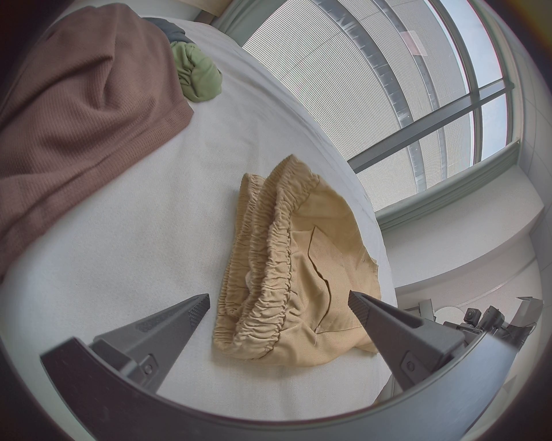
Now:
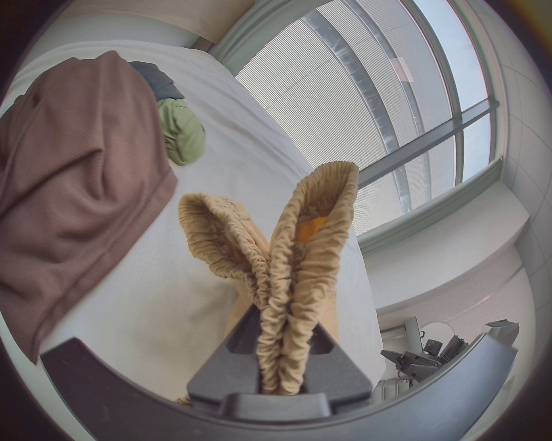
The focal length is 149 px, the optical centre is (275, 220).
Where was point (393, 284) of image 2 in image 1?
[408, 263]
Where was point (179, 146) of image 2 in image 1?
[194, 81]
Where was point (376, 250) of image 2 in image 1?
[393, 228]
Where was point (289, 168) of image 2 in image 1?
[307, 130]
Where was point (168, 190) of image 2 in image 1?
[182, 118]
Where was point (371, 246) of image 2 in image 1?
[387, 224]
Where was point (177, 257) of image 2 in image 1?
[189, 188]
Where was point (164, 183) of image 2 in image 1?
[177, 109]
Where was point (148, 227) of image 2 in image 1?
[154, 151]
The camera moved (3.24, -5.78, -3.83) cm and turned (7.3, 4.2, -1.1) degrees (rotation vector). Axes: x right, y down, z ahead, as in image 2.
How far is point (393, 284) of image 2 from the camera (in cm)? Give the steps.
Same point in image 1: (408, 263)
Lens distortion: too large to triangulate
Depth ≈ 147.5 cm
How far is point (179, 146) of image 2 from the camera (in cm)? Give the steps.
Same point in image 1: (194, 81)
Lens distortion: too large to triangulate
Depth ≈ 19.0 cm
